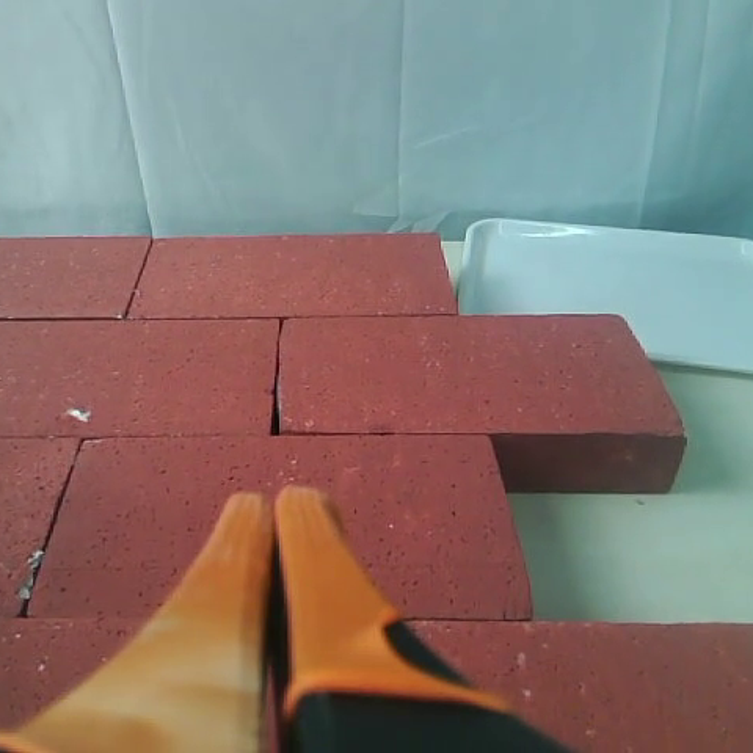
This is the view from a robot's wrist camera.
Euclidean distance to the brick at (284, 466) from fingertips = 313 mm
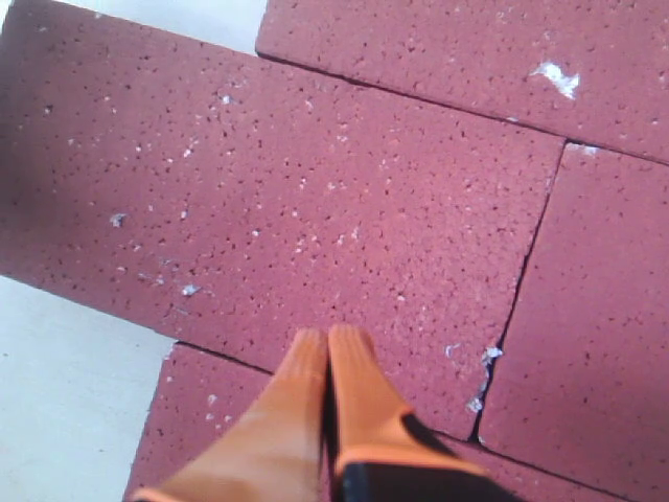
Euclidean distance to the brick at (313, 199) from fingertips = 96 mm
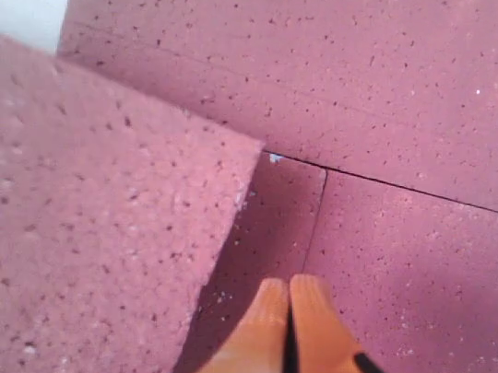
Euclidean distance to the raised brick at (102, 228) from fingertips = 58 mm
